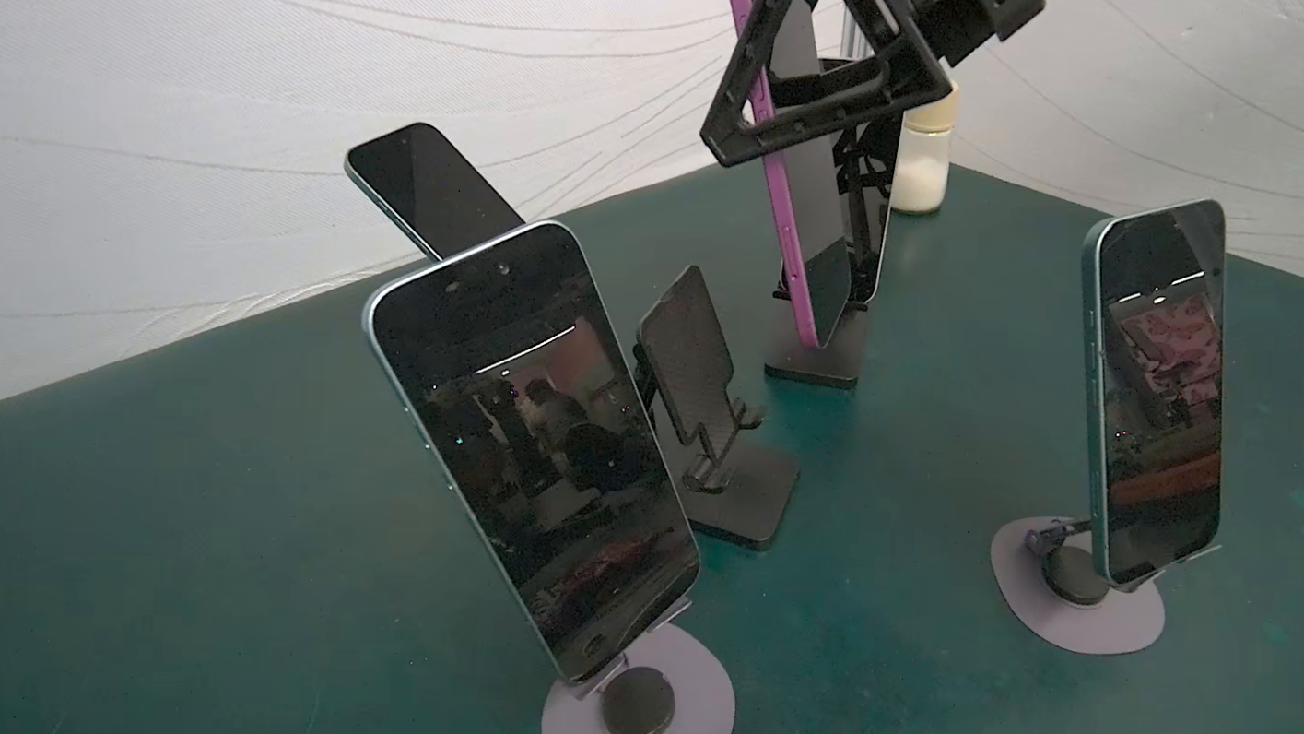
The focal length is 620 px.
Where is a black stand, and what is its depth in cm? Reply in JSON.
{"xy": [721, 466], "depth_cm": 35.0}
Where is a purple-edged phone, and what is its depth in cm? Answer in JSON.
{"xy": [801, 170], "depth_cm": 23.6}
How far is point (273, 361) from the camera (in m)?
0.47
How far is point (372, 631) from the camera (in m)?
0.31
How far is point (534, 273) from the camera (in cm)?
19.7
